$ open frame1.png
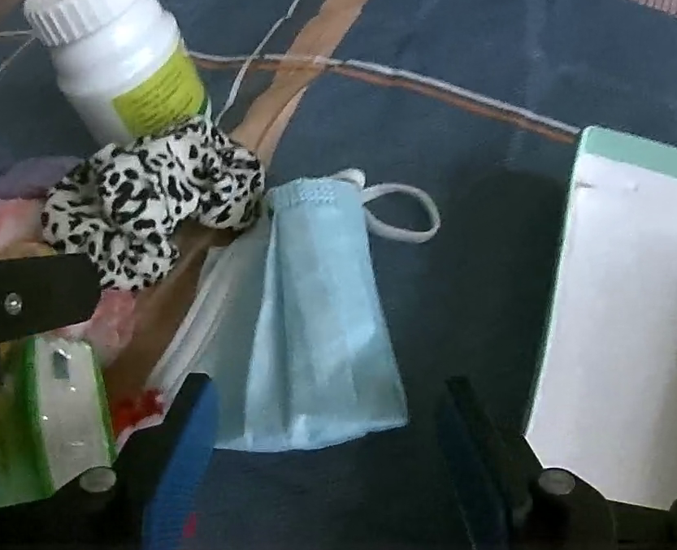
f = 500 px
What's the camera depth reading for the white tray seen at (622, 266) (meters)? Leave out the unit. 0.158
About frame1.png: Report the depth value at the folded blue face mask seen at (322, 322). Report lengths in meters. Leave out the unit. 0.135
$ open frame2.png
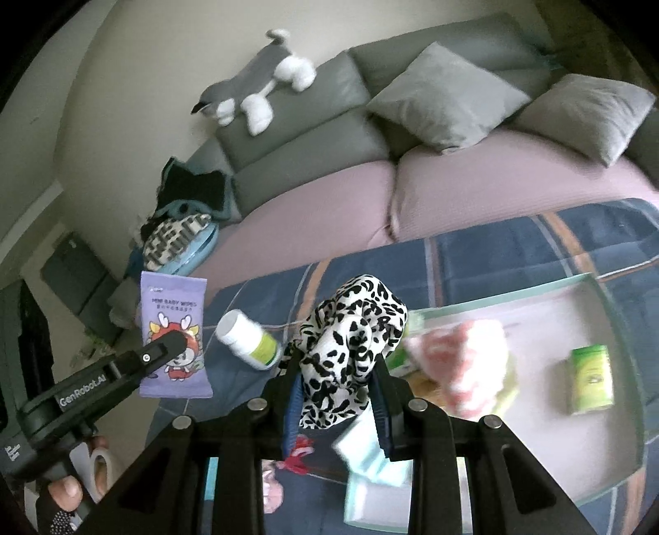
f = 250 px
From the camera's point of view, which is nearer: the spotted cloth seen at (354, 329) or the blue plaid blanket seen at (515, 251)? spotted cloth
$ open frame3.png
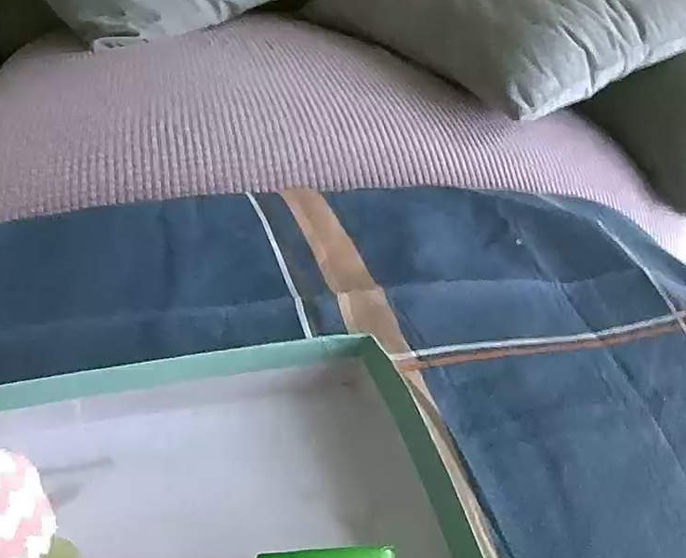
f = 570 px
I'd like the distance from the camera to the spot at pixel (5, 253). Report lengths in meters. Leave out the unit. 0.291
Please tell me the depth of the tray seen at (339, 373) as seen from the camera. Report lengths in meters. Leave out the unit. 0.242
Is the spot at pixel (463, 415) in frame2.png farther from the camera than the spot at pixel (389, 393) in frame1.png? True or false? true
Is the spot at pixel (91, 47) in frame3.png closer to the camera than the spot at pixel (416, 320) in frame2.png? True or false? false
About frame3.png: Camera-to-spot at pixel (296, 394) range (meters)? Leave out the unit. 0.240
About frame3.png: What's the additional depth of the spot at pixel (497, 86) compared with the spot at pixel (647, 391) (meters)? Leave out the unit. 0.225
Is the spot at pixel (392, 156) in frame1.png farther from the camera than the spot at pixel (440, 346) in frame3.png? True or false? false
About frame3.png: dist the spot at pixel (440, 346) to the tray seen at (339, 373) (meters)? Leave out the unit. 0.062
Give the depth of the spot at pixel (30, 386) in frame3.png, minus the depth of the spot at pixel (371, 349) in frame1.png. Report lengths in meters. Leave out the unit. 0.055
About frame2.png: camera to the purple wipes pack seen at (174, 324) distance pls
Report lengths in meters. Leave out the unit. 0.172
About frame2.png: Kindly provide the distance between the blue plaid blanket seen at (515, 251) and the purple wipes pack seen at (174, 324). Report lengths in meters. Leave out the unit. 0.407
